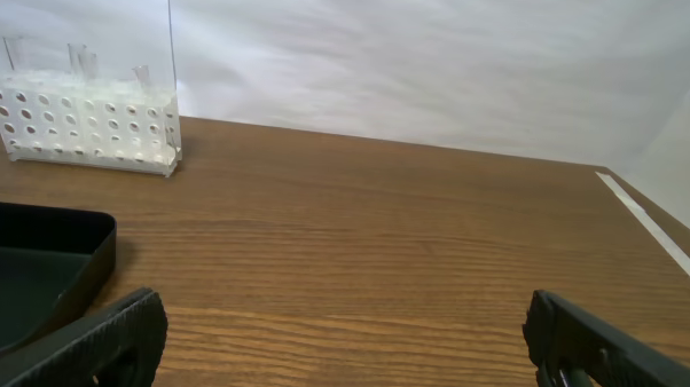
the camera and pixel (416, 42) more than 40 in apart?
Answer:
no
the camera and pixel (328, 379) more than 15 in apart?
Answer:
no
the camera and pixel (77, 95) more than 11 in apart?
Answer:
yes
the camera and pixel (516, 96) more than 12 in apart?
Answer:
yes
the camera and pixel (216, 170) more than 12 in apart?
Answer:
yes
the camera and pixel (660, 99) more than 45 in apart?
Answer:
no
